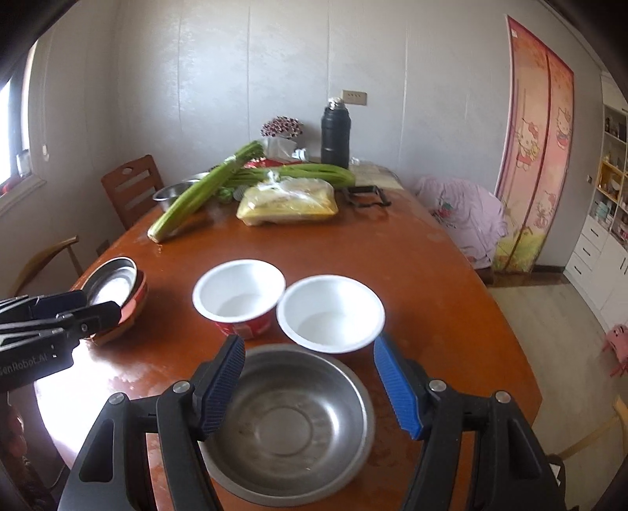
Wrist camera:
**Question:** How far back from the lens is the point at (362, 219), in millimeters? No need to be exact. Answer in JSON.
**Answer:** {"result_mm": 543}

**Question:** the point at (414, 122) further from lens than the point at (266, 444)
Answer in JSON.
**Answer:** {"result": true}

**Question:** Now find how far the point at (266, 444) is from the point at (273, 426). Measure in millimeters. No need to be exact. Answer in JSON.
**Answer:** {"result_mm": 20}

